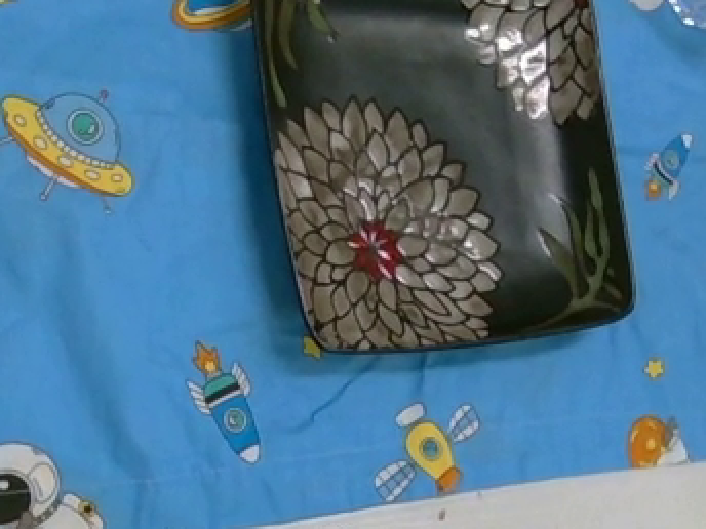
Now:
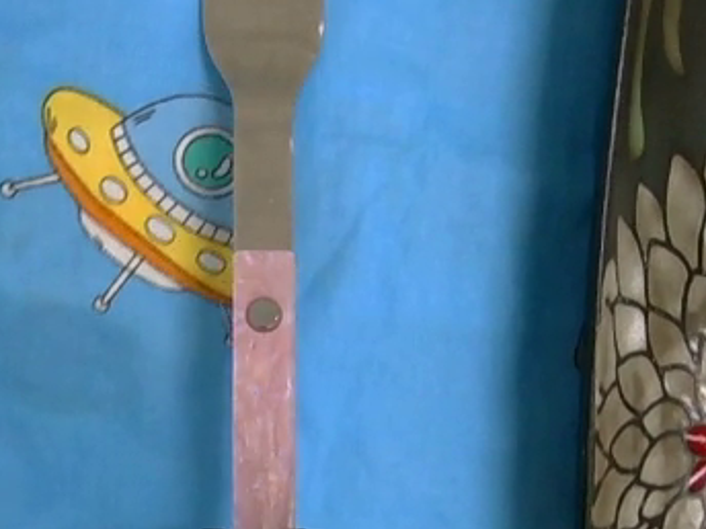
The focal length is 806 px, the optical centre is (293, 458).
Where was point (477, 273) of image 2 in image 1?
[223, 172]
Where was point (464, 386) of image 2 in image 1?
[229, 228]
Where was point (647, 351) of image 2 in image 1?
[314, 198]
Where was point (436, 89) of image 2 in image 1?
[185, 89]
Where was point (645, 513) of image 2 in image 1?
[334, 278]
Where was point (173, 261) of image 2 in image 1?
[74, 175]
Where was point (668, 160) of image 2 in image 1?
[301, 109]
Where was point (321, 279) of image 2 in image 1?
[147, 180]
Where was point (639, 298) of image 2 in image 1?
[302, 171]
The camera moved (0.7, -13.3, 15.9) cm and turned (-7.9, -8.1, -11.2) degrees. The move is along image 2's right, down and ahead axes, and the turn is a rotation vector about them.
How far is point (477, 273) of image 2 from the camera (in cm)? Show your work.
Same point in image 1: (223, 172)
Lens distortion: small
Corrected for the turn = (223, 172) rotated by (7.9, 8.1, 11.2) degrees = (408, 42)
Shift in y = 42 − 273 = -231 px
Pixels from centre = 42 − 458 = -416 px
Depth = (focal length × move down − pixels from centre × move ahead) ÷ shift = (806 × (-13.3) − (-416) × 15.9) ÷ (-231) = (-10719.8 − (-6614.4)) ÷ (-231) = -4105.4 ÷ (-231) = 17.8 cm
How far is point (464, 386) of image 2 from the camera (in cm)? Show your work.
Same point in image 1: (229, 228)
Lens distortion: small
Corrected for the turn = (229, 228) rotated by (7.9, 8.1, 11.2) degrees = (402, 105)
Shift in y = 105 − 386 = -281 px
Pixels from centre = 105 − 458 = -353 px
Depth = (focal length × move down − pixels from centre × move ahead) ÷ shift = (806 × (-13.3) − (-353) × 15.9) ÷ (-281) = (-10719.8 − (-5612.7)) ÷ (-281) = -5107.1 ÷ (-281) = 18.2 cm
